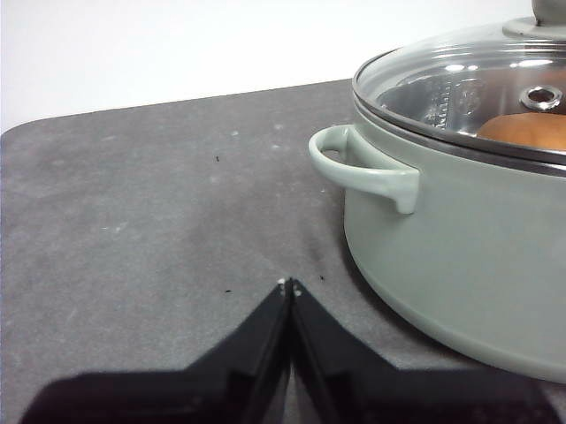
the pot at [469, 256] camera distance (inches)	7
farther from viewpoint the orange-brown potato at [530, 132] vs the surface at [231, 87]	surface at [231, 87]
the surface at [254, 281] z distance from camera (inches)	12
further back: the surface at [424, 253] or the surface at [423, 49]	surface at [423, 49]
